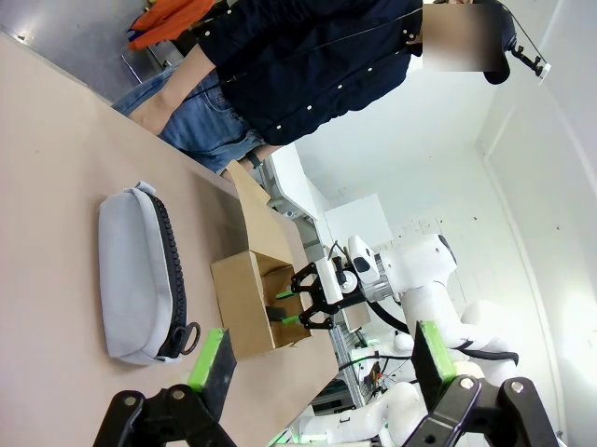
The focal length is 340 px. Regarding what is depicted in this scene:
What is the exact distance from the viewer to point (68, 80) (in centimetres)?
37.4

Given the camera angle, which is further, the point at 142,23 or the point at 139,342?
the point at 142,23

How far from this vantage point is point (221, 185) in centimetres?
78.3

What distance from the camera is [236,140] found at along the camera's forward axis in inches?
32.32

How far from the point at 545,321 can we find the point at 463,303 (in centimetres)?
98.0

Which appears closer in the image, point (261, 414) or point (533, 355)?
point (261, 414)

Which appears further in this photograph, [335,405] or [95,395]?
[335,405]

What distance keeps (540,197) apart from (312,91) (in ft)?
8.626

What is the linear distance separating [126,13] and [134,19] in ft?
0.320

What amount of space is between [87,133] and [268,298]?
0.552 metres

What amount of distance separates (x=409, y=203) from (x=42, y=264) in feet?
11.245

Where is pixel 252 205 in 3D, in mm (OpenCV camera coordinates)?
(-95, -48, 683)

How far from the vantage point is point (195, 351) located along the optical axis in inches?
18.70

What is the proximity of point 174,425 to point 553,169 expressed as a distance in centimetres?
285.4

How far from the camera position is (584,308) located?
2022 mm

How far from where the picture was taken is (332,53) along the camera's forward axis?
658 millimetres

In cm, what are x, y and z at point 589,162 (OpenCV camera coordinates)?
(190.2, -43.6, 159.7)

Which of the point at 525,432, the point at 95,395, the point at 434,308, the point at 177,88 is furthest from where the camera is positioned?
the point at 177,88

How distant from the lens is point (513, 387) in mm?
81

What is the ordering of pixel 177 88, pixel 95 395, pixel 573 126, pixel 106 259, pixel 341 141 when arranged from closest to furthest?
pixel 95 395
pixel 106 259
pixel 177 88
pixel 573 126
pixel 341 141

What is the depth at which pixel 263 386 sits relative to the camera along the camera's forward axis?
62.4cm

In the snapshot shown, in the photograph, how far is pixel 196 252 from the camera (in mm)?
584

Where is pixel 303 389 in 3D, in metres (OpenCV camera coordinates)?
(0.011, 0.410, 0.796)
